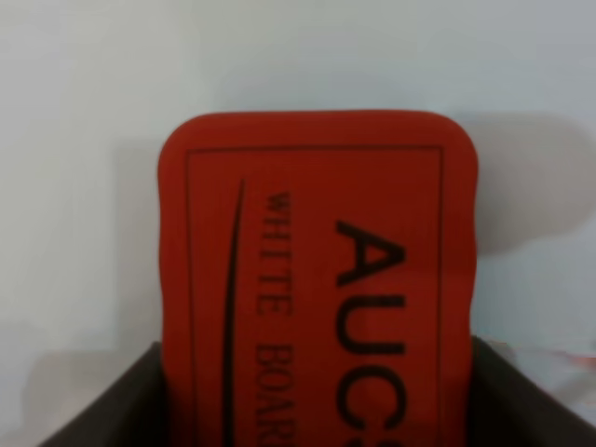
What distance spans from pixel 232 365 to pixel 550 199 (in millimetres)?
76

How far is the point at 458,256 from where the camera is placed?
93 millimetres

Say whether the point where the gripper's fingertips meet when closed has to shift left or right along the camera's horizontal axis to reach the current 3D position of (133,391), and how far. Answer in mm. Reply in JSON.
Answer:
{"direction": "left", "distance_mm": 31}

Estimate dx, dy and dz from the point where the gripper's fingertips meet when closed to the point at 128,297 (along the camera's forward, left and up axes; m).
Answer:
(0.008, 0.043, 0.015)

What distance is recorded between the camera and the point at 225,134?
3.62 inches

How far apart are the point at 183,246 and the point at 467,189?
48 mm

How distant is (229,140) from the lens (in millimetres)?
92

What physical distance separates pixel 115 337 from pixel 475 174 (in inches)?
3.40

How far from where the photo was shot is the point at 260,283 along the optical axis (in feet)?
0.31

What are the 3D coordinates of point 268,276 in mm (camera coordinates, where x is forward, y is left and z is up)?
(94, 5, -8)

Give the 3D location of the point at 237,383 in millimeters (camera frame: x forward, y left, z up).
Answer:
(96, 10, -26)

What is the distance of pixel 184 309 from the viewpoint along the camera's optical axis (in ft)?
0.31

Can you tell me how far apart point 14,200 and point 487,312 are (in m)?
0.11

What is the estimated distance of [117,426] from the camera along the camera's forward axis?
83 mm

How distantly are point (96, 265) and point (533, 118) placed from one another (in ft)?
0.33

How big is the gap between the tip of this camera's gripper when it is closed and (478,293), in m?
0.04

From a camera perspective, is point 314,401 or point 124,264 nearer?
point 314,401

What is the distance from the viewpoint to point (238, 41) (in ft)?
0.39

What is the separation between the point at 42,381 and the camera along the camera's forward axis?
5.15 inches

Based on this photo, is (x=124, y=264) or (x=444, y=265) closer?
(x=444, y=265)

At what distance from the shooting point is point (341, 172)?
0.09 m

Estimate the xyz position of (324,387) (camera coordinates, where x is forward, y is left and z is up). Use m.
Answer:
(0.095, -0.005, -0.027)
